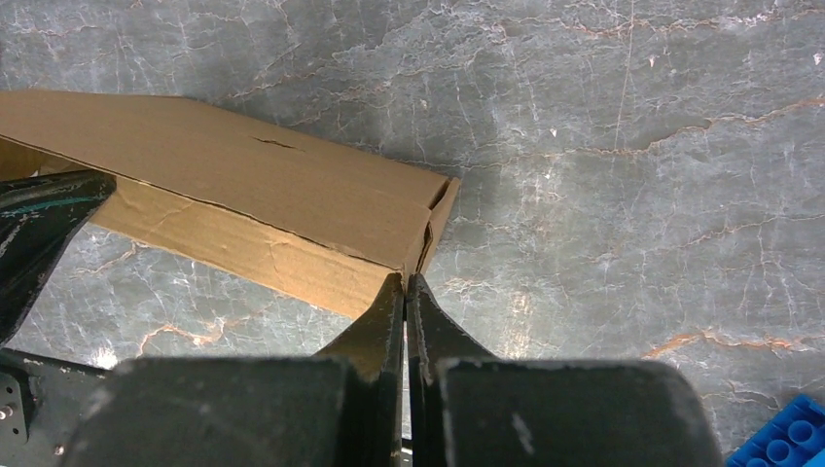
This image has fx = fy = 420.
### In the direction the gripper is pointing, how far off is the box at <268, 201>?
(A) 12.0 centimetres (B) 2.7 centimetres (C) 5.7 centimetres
B

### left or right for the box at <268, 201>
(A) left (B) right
A

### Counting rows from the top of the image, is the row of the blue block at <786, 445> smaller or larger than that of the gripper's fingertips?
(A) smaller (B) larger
B

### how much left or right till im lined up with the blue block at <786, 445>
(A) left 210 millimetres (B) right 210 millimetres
B

